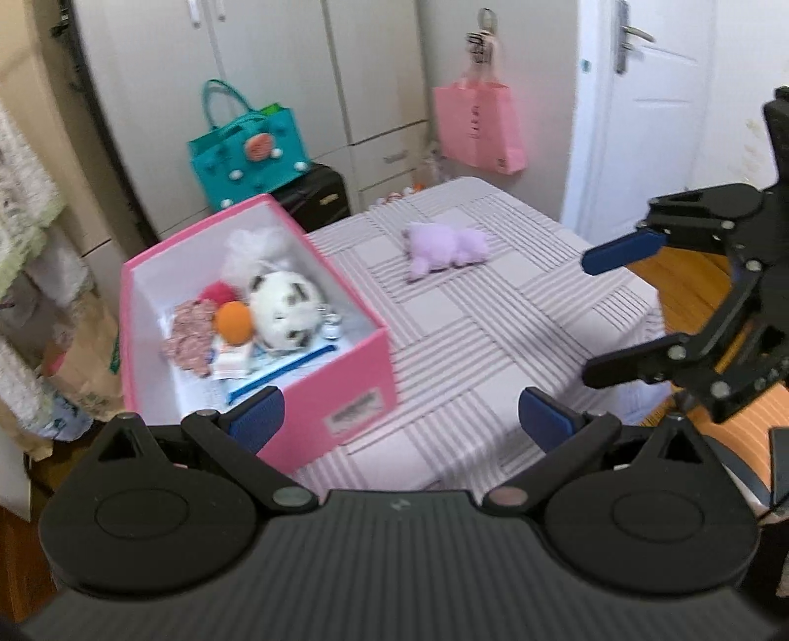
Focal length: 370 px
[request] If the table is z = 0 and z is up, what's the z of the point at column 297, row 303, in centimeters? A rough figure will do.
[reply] Its height is 7 centimeters.
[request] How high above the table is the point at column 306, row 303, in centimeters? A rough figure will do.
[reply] It's 7 centimeters up.
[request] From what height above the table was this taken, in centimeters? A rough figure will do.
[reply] It's 30 centimeters up.
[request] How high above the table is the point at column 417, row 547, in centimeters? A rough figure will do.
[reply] Its height is 24 centimeters.
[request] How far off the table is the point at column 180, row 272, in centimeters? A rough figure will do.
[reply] It's 6 centimeters up.
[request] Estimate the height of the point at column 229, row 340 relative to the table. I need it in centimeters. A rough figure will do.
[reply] It's 5 centimeters up.
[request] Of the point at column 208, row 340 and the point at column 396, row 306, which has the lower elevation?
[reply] It's the point at column 396, row 306.
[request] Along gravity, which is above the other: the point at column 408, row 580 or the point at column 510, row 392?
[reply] The point at column 408, row 580 is higher.
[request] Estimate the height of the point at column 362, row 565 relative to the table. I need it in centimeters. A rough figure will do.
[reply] Its height is 24 centimeters.
